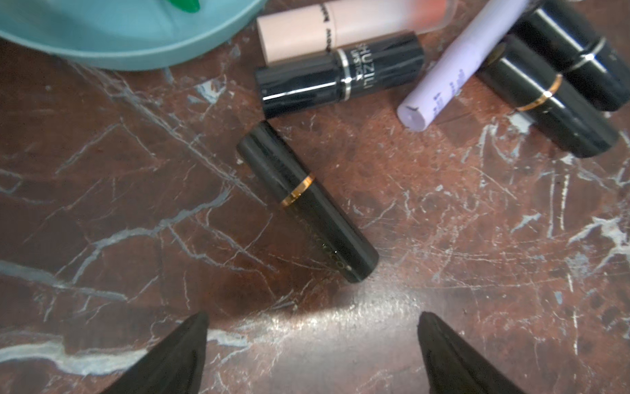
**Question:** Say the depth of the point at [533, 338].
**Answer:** 5.7 in.

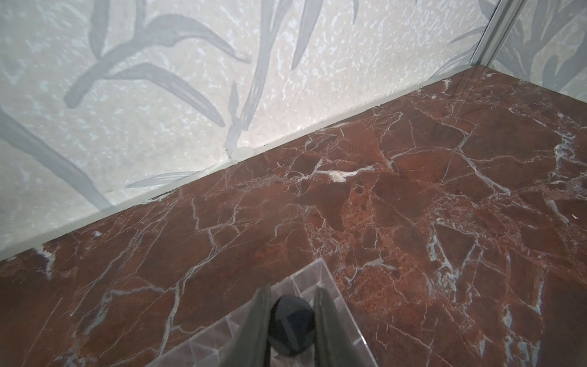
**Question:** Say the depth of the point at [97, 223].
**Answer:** 11.0 in.

